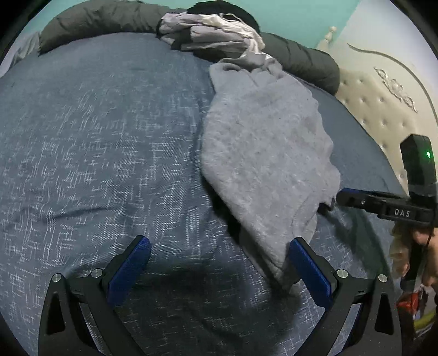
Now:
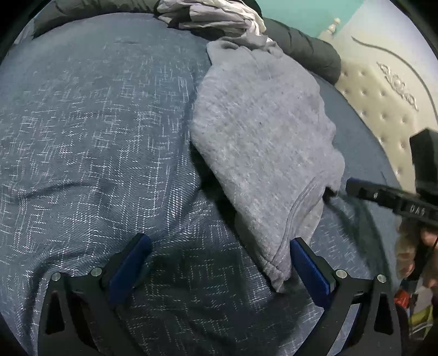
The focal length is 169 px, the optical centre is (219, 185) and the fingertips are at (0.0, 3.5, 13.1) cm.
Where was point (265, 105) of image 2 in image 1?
[263, 134]
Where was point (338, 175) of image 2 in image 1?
[333, 191]
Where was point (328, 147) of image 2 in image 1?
[323, 166]
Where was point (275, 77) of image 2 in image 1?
[274, 102]
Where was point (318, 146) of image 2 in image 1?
[311, 167]
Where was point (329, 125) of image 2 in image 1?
[325, 144]
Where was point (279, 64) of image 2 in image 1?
[278, 88]
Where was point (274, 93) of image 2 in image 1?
[273, 119]
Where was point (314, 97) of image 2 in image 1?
[310, 118]
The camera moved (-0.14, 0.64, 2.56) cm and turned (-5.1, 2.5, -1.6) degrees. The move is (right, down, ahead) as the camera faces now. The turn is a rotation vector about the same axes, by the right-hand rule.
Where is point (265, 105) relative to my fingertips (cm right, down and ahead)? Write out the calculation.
In image 1: (263, 134)
Lens distortion: too large to triangulate
Depth: about 14.0 cm
Right of the camera: about 4.2 cm
Down from the camera: about -7.5 cm
Offset = (right, down, depth) - fingertips = (4.2, -7.5, 14.0) - (0.0, 3.5, 13.1) = (4.2, -11.0, 0.9) cm
Would closing now pinch that exact spot? no
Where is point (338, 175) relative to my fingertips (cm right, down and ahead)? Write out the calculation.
In image 1: (333, 191)
Lens distortion: too large to triangulate
Depth: about 16.6 cm
Right of the camera: about 14.3 cm
Down from the camera: about -1.2 cm
Offset = (right, down, depth) - fingertips = (14.3, -1.2, 16.6) - (0.0, 3.5, 13.1) = (14.3, -4.7, 3.5) cm
Would closing now pinch that exact spot? no
